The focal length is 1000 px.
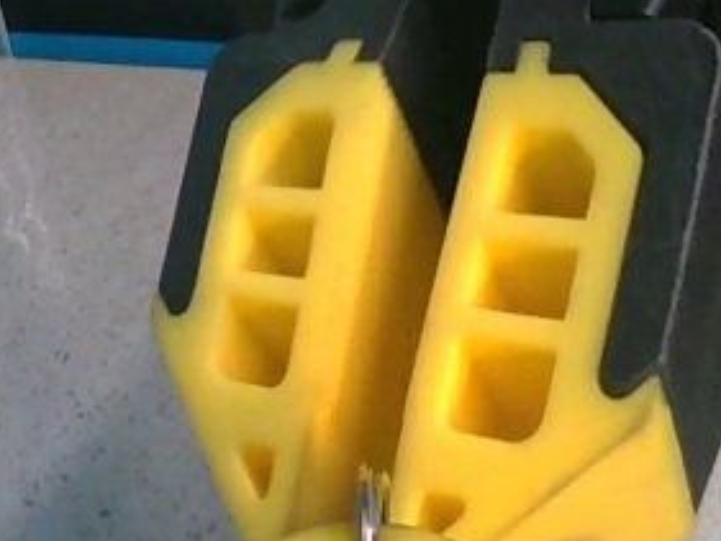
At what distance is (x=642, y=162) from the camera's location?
3.94 inches

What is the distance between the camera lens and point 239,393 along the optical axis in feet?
0.38

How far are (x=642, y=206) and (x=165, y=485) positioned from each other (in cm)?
31.1

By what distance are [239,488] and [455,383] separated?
2.8cm

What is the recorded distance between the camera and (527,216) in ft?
0.34

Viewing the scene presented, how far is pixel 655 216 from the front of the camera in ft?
0.32

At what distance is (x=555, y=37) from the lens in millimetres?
108

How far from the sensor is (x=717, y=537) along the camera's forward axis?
1.117 ft

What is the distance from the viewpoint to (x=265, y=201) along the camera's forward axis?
0.12m

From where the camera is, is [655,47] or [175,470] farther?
[175,470]

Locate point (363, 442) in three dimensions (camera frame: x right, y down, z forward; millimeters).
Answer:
(0, 20, 116)

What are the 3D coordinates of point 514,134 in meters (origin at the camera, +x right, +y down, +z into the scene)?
(0.017, -0.015, 0.107)

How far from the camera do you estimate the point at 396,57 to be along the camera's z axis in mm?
122

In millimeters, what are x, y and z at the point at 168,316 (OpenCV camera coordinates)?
(-23, 5, 122)

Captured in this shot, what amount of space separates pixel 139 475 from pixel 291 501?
292mm

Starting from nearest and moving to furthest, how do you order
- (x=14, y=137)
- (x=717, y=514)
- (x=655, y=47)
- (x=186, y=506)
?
(x=655, y=47) < (x=717, y=514) < (x=186, y=506) < (x=14, y=137)

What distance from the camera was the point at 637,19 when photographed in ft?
0.35

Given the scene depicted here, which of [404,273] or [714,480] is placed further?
[714,480]

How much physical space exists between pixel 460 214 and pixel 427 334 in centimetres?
1.3

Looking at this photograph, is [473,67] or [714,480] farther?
[714,480]

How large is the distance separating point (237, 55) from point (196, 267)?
0.03 meters

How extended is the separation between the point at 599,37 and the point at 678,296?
0.03m

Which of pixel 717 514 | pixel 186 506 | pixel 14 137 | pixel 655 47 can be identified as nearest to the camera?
pixel 655 47
